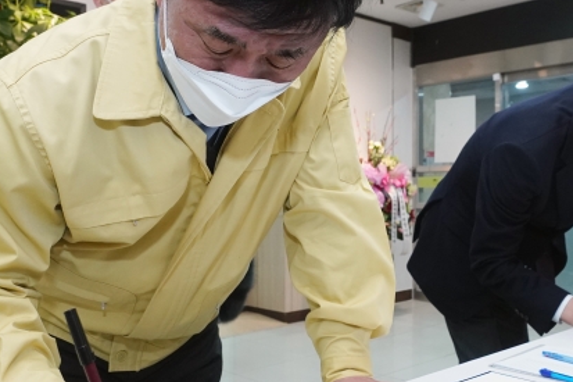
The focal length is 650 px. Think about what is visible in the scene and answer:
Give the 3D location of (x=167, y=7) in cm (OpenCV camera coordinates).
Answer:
(-14, -22, 82)

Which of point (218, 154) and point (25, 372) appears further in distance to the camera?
point (218, 154)

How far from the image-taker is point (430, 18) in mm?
5767

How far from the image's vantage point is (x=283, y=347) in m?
4.11

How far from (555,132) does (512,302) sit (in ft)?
1.30

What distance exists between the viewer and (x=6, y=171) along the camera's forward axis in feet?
2.46

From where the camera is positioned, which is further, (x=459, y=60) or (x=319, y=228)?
(x=459, y=60)

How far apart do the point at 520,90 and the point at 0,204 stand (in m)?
5.52

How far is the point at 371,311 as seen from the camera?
0.95m

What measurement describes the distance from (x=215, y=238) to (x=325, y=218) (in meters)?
0.18

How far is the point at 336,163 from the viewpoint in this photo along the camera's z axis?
3.38 ft

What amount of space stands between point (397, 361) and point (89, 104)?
10.8 ft

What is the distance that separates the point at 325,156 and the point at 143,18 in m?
0.33

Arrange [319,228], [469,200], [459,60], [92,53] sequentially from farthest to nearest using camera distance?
[459,60]
[469,200]
[319,228]
[92,53]

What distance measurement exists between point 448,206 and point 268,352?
260cm

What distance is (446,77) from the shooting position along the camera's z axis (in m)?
6.13

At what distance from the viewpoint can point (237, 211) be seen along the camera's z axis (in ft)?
3.09

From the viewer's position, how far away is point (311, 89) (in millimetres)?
998

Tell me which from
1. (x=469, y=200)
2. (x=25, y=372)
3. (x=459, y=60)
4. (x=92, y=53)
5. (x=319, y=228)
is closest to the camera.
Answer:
(x=25, y=372)

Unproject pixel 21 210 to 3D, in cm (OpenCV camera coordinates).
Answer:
(-29, 2, 77)

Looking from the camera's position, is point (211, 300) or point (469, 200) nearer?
point (211, 300)

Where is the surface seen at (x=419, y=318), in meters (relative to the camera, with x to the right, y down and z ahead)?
(1.07, 1.02, 5.07)

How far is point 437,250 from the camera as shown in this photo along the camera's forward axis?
166 cm
